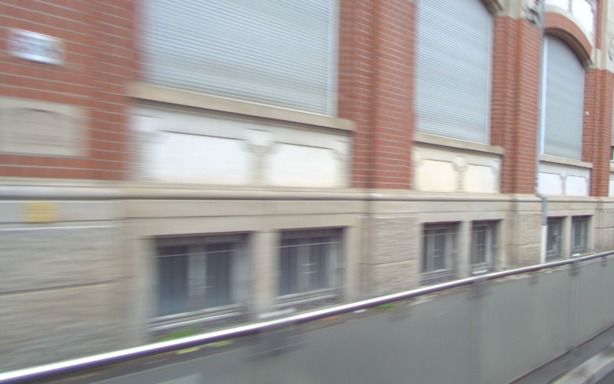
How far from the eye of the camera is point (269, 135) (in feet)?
15.1

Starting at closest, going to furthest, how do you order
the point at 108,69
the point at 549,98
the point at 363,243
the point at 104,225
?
the point at 104,225
the point at 108,69
the point at 363,243
the point at 549,98

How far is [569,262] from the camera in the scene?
28.3ft

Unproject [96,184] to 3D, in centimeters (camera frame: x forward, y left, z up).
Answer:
(341, 164, 6)

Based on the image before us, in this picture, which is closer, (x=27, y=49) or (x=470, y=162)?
(x=27, y=49)

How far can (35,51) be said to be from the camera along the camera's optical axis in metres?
3.19

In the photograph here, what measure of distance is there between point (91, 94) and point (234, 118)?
1.33m

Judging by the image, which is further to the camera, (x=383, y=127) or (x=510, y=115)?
(x=510, y=115)

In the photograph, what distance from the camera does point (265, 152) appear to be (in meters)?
4.55

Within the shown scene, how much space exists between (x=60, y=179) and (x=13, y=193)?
0.32 m

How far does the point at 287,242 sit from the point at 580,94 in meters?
9.28

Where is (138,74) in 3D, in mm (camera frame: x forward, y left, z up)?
(3770, 1458, 980)

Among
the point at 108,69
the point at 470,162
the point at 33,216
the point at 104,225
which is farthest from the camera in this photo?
the point at 470,162

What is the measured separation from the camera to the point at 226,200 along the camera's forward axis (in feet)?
13.5

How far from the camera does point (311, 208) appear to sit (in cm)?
472

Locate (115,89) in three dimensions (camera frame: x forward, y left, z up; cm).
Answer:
(362, 158, 82)

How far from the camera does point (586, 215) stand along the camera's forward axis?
9985 mm

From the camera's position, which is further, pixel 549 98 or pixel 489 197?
pixel 549 98

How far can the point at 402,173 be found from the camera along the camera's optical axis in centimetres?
558

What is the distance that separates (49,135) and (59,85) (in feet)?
1.19

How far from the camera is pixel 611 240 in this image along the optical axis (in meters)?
10.2

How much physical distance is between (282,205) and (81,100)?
6.66 feet

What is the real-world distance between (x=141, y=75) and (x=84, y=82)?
1.70ft
